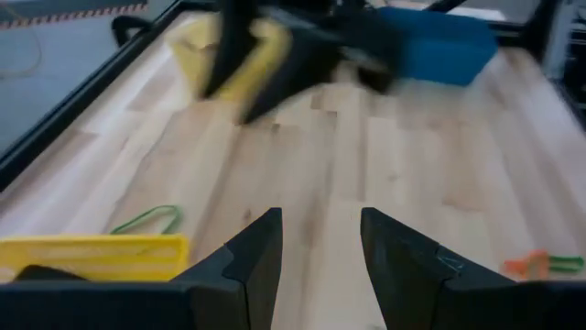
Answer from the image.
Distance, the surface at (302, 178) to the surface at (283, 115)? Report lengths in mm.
Looks like 119 millimeters.

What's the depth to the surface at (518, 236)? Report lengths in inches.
Maybe 12.5 inches.

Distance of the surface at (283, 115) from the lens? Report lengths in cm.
Roughly 43.3 centimeters.

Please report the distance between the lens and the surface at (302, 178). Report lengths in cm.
The surface at (302, 178) sits about 35.9 centimeters away.

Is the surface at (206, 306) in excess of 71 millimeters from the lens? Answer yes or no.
No

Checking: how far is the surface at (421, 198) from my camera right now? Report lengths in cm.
About 34.6 centimeters from the camera.

